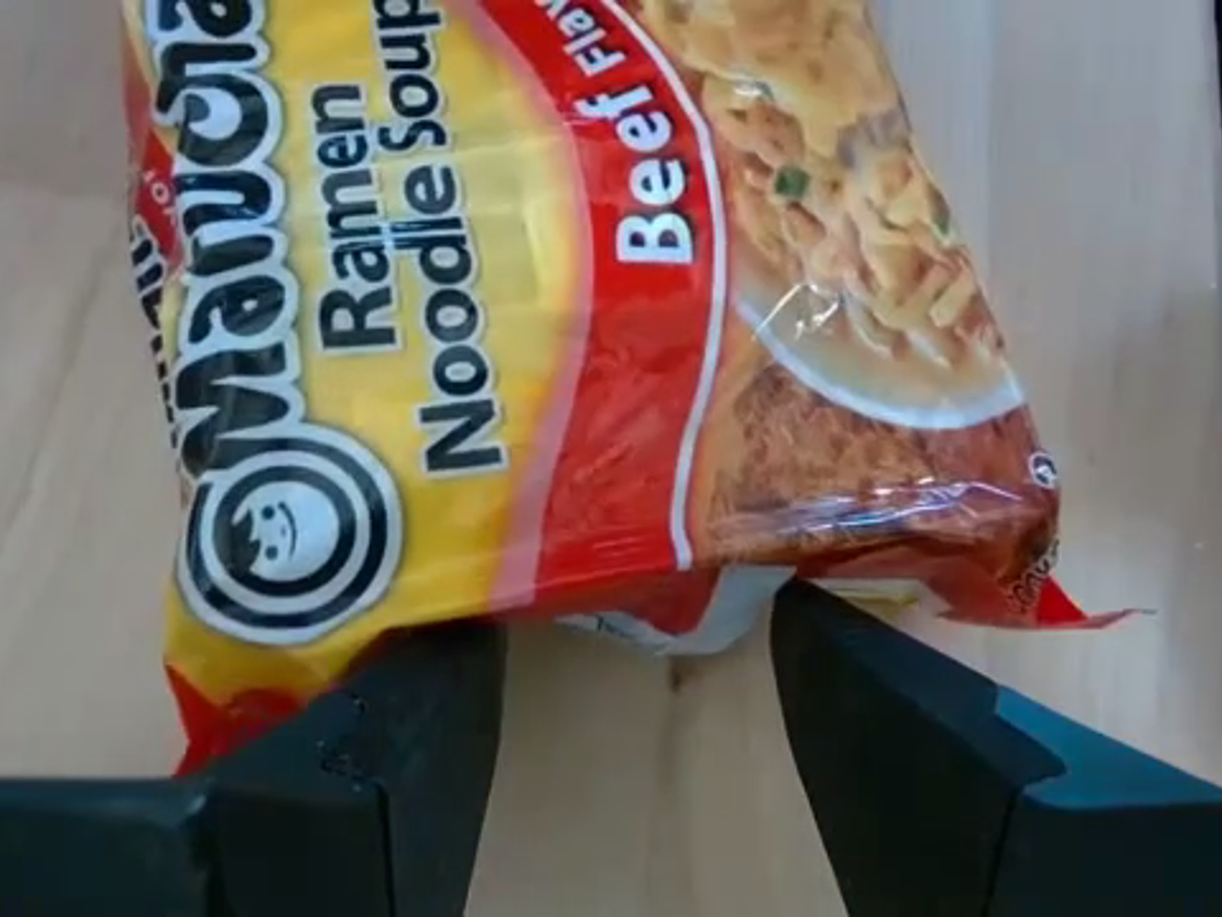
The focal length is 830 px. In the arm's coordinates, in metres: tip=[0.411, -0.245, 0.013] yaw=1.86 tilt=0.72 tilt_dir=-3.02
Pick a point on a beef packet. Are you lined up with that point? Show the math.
Beef packet: at (579, 334)
Going straight down, the gripper lands at: (635, 611)
Gap right in the image: about -0.013 m
Gap up in the image: about 0.025 m
Image right, in the arm's axes = (cos(yaw), sin(yaw)) = (cos(1.86), sin(1.86)) = (-0.285, 0.958)
Image up, in the arm's axes = (-sin(yaw), cos(yaw)) = (-0.958, -0.285)
Move = gap right * image right + gap up * image up = -0.013 * (-0.285, 0.958) + 0.025 * (-0.958, -0.285) = (-0.020, -0.020) m
Goal = tip + move = (0.411, -0.245) + (-0.020, -0.020) = (0.391, -0.265) m
Distance to move = sqrt((-0.020)^2 + (-0.020)^2) = 0.028 m
Lined up (within 0.02 m)? 0.028 >= 0.02, so no
